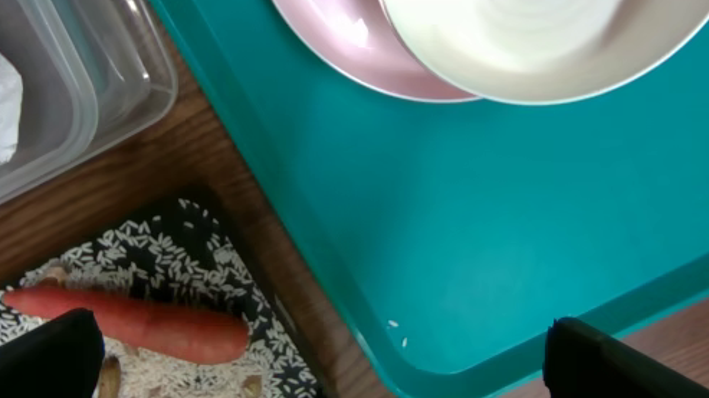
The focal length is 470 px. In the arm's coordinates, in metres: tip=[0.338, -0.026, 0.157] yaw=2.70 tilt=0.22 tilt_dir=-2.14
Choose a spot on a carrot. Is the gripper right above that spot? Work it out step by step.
Carrot: pixel (200, 335)
Spot straight below the gripper: (315, 161)
Error right in the image ≈ -0.061 m
Error up in the image ≈ -0.089 m
Image right, in the arm's axes = (cos(yaw), sin(yaw)) = (cos(2.70), sin(2.70)) = (-0.904, 0.427)
Image up, in the arm's axes = (-sin(yaw), cos(yaw)) = (-0.427, -0.904)
Move = error right × image right + error up × image up = -0.061 × (-0.904, 0.427) + (-0.089) × (-0.427, -0.904) = (0.093, 0.054) m
Target = tip + move = (0.338, -0.026) + (0.093, 0.054) = (0.431, 0.028) m
Distance to move = √(0.093² + 0.054²) = 0.108 m
Lined up (within 0.02 m)? 0.108 ≥ 0.02, so no
